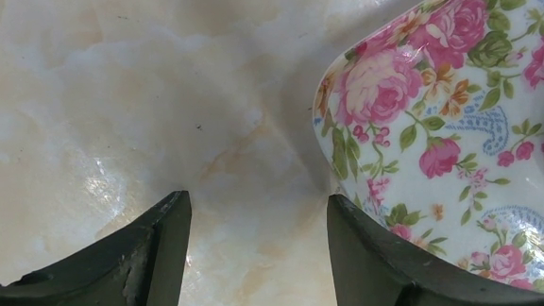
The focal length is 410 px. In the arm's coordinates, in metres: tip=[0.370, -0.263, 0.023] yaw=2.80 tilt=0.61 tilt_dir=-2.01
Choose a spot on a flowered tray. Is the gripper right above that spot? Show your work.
Flowered tray: at (442, 98)
Where the gripper would land: (255, 199)
Error right in the picture ≈ 0.067 m
Error up in the picture ≈ 0.039 m
Picture right, in the arm's axes = (cos(yaw), sin(yaw)) = (cos(2.80), sin(2.80)) = (-0.942, 0.335)
Picture up, in the arm's axes = (-sin(yaw), cos(yaw)) = (-0.335, -0.942)
Move = error right × picture right + error up × picture up = 0.067 × (-0.942, 0.335) + 0.039 × (-0.335, -0.942) = (-0.076, -0.014) m
Target = tip + move = (0.370, -0.263) + (-0.076, -0.014) = (0.294, -0.277) m
Distance to move = √((-0.076)² + (-0.014)²) = 0.077 m
Lined up (within 0.02 m)? 0.077 ≥ 0.02, so no
